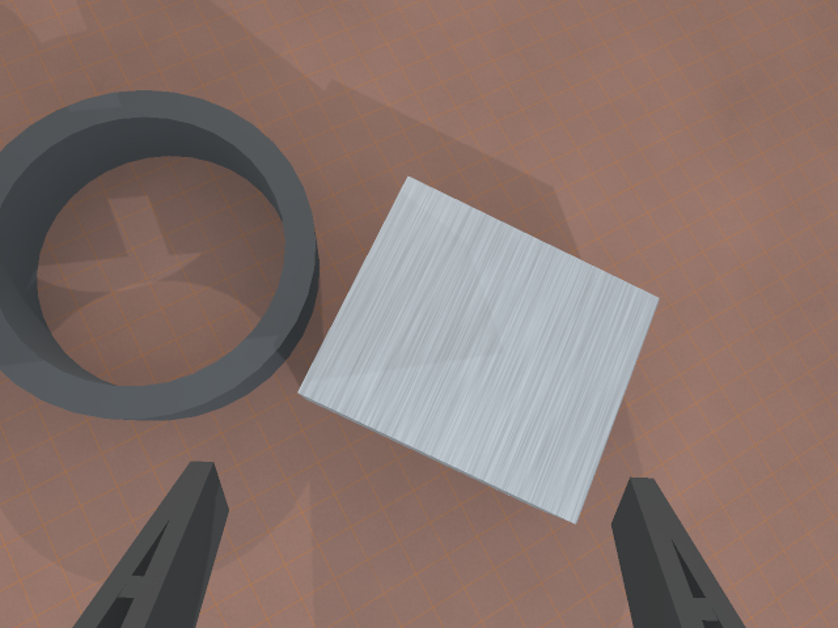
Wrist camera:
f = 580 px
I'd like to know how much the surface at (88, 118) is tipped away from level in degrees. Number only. 1
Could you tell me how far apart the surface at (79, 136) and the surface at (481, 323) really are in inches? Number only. 4.9
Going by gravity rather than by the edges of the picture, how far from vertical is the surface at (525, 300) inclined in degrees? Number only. 90
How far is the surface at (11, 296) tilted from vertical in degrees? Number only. 0
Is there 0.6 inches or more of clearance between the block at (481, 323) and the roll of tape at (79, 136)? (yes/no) No
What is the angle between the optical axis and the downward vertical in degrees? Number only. 13
